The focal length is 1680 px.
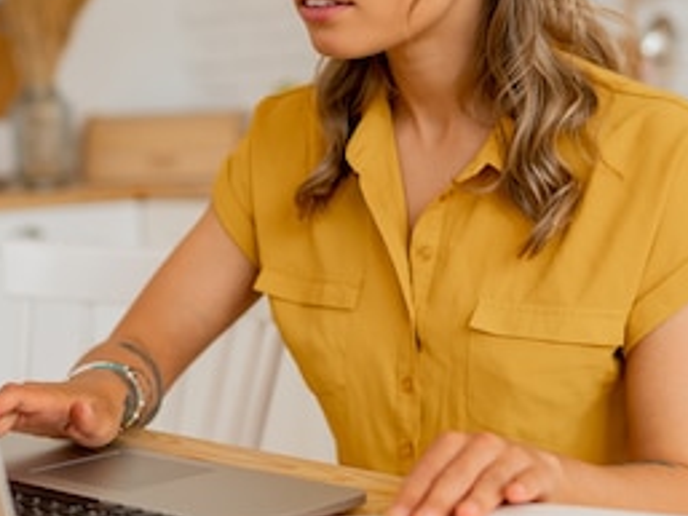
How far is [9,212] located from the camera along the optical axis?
3686mm

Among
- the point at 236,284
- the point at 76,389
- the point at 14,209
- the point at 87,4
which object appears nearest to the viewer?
the point at 76,389

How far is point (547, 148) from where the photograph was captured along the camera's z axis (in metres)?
1.49

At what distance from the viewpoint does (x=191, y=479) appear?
4.13ft

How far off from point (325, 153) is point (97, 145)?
265 centimetres

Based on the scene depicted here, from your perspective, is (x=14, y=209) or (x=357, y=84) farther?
(x=14, y=209)

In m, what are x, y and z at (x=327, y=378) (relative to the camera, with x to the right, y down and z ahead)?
(-0.02, 0.12, 1.62)

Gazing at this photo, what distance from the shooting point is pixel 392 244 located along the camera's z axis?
5.14 ft

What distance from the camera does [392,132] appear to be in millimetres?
1644

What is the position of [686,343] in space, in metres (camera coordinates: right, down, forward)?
(0.28, 0.07, 1.37)

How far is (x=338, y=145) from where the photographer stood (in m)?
1.65

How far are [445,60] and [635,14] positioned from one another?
2.10 metres

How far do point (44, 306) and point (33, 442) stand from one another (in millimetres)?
2409

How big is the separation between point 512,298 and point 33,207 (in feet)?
7.90

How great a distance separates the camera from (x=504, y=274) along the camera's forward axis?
4.89ft

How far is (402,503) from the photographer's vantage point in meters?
1.00

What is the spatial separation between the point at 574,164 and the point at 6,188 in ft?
8.89

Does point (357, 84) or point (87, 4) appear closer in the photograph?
point (357, 84)

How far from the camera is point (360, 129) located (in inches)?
64.2

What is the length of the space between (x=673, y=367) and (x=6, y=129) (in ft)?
10.6

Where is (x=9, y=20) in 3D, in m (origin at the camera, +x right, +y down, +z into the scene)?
(-0.81, -0.57, 4.07)

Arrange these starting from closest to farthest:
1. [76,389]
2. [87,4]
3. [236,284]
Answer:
[76,389]
[236,284]
[87,4]

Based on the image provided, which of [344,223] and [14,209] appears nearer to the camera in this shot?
[344,223]
